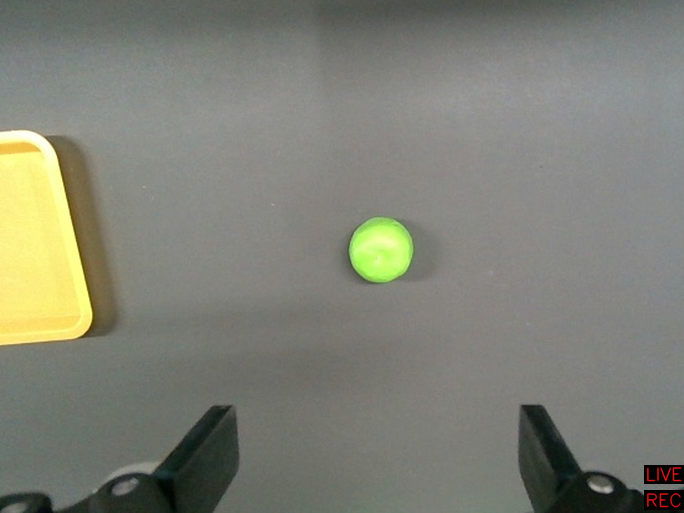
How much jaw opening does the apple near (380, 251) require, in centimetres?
7.7 cm

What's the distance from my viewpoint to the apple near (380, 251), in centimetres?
55.0 cm

